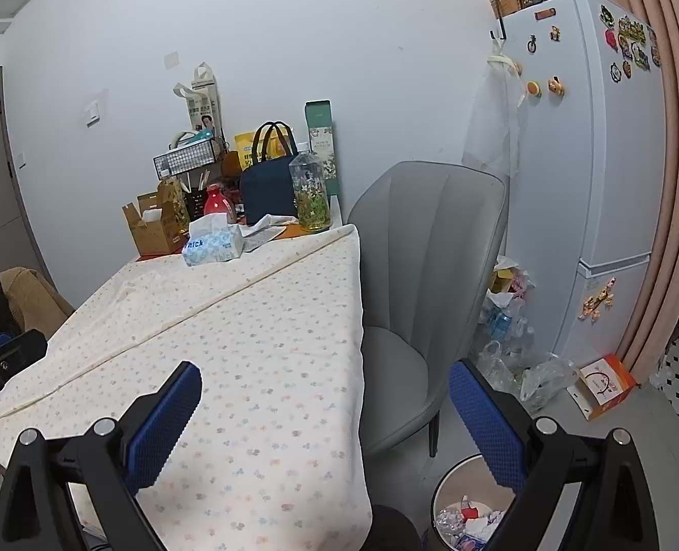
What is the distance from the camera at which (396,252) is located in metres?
0.80

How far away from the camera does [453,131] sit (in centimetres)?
107.1

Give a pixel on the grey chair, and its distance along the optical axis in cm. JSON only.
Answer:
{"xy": [425, 290], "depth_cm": 73.3}

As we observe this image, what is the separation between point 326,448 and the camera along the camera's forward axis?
281 mm

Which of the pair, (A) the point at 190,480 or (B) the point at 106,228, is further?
(B) the point at 106,228

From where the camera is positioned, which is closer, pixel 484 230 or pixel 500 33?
pixel 484 230

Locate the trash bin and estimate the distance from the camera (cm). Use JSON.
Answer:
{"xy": [468, 519], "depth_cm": 54.4}

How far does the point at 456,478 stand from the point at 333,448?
424mm

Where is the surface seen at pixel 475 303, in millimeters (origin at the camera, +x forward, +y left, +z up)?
(516, -241, -49)

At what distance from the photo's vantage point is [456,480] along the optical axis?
52.3 centimetres

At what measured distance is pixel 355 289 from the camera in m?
0.56

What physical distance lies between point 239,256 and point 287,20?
36.26 inches

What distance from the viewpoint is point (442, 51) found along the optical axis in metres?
0.91

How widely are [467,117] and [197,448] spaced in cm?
129.1

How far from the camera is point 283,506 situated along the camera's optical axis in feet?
0.74

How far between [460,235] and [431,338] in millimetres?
257

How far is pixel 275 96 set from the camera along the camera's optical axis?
1.01m

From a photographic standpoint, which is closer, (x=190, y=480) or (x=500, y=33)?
(x=190, y=480)

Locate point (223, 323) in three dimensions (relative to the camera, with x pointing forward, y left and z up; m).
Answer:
(0.493, 0.193, -0.080)

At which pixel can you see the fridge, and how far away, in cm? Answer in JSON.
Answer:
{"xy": [578, 177], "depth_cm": 71.2}
